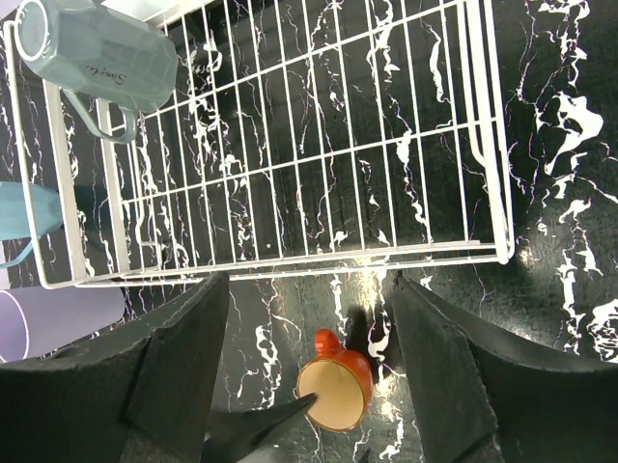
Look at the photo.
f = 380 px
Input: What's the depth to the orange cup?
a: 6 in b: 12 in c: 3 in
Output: b
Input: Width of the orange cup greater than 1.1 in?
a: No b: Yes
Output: b
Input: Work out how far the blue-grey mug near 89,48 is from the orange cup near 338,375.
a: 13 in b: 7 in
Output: a
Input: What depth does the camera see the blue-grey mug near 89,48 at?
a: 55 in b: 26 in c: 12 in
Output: c
